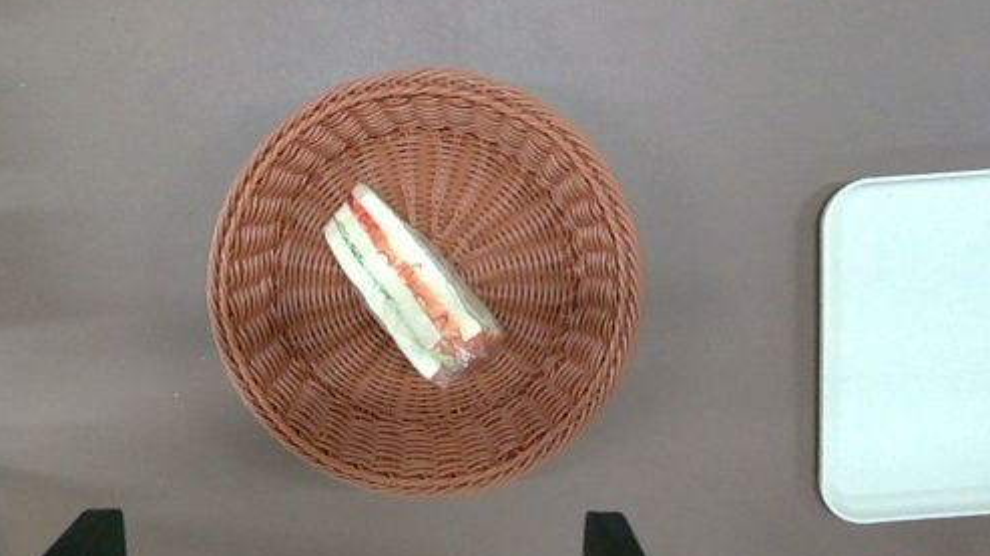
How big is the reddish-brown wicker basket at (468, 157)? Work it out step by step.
Real size: about 29.2 cm
Edge pixels: (274, 434), (577, 130)
Size in pixels = sqrt((577 - 274)^2 + (434 - 130)^2) = 429 px
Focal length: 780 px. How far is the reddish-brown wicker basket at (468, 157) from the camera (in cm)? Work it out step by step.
Distance = focal length * real size / size in pixels = 780 * 29.2 / 429 = 53.1 cm
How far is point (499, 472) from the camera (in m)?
0.544
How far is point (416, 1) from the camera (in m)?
0.550
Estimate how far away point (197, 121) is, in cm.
56.5
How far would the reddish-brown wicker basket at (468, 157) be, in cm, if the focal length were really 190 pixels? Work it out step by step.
Distance = focal length * real size / size in pixels = 190 * 29.2 / 429 = 12.9 cm
